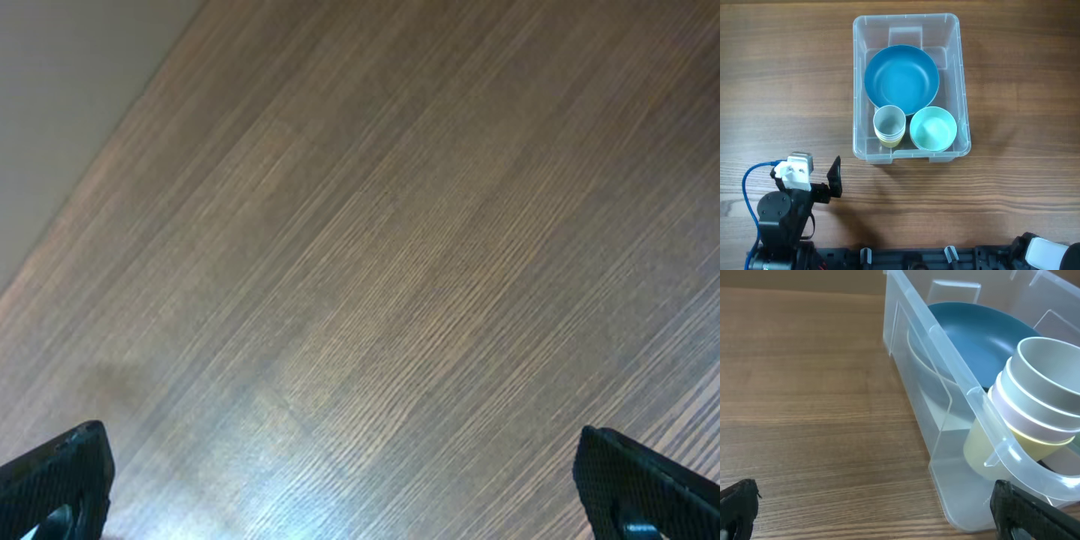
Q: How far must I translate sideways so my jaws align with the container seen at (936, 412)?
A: 6.2 cm right
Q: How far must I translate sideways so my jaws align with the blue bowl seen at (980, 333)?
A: 17.2 cm right
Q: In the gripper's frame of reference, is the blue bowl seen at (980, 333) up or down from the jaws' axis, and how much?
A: 0.3 cm up
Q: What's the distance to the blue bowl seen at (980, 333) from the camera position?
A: about 39.7 cm
